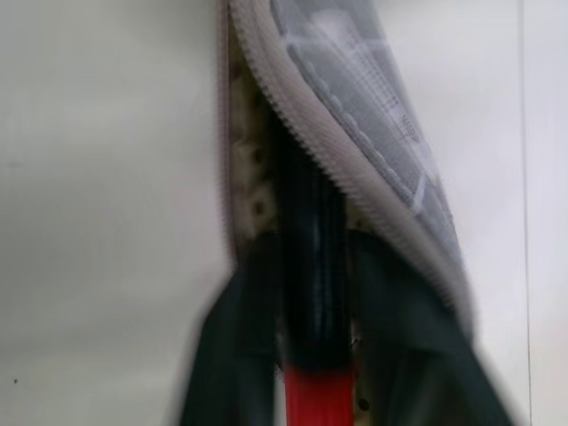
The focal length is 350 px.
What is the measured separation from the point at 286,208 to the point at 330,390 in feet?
0.163

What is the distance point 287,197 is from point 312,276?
0.83 inches

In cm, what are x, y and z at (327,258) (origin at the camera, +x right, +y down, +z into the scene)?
(1.2, 1.1, 8.8)

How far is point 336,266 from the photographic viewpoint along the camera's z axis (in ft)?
0.288

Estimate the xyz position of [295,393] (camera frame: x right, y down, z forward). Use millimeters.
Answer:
(4, 48, 92)

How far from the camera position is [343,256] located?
87 millimetres

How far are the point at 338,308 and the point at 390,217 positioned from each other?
26mm

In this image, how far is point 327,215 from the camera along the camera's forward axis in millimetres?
86

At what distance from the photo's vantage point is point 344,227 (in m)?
0.088

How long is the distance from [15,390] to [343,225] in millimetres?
118

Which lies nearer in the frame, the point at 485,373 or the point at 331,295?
the point at 485,373

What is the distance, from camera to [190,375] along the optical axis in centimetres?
6.1

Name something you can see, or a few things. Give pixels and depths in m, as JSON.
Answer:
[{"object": "red marker", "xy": [316, 396], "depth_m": 0.092}]

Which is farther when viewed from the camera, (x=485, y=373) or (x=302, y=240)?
(x=302, y=240)

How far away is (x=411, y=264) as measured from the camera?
7.7cm

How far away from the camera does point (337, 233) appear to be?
0.087 meters

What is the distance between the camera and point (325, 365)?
9.1 centimetres
